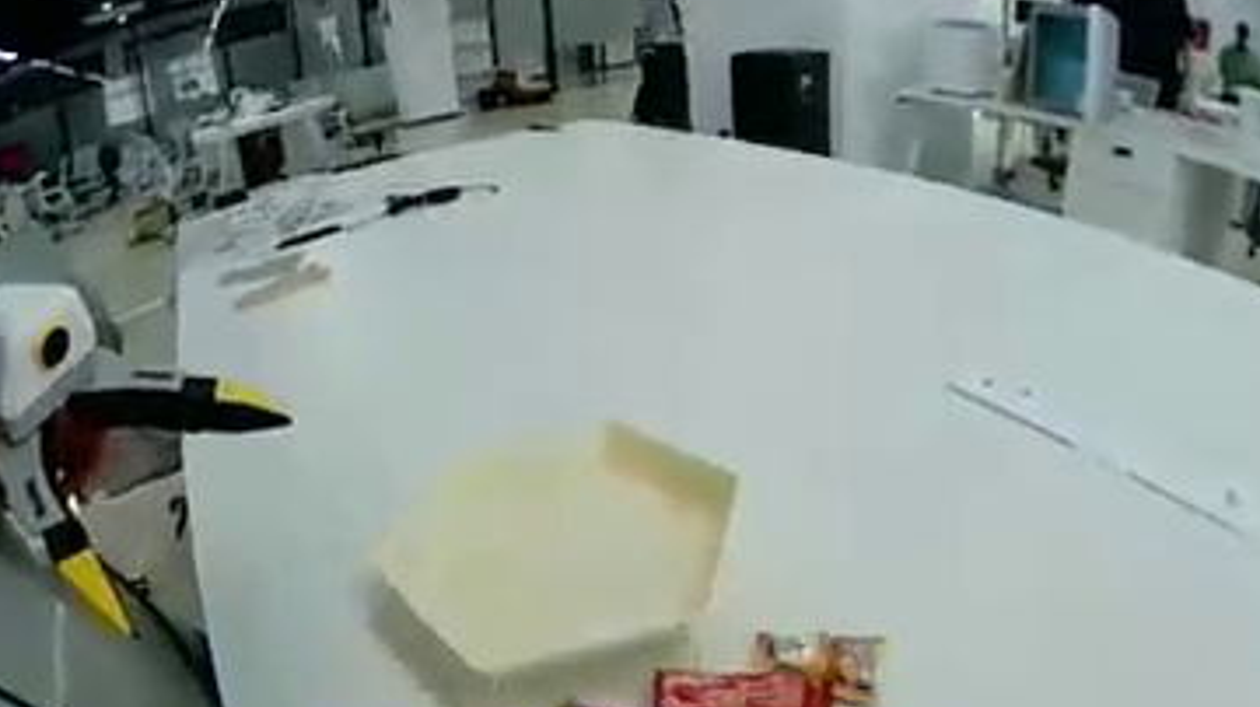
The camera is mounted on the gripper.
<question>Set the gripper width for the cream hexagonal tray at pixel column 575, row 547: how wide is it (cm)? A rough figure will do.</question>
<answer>~21 centimeters</answer>
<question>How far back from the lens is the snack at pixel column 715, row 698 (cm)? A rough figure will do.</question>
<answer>~32 centimeters</answer>
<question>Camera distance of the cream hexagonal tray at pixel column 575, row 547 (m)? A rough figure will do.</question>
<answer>~0.44 meters</answer>
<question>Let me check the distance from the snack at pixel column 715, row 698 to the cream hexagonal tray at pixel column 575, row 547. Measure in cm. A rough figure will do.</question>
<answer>~15 centimeters</answer>
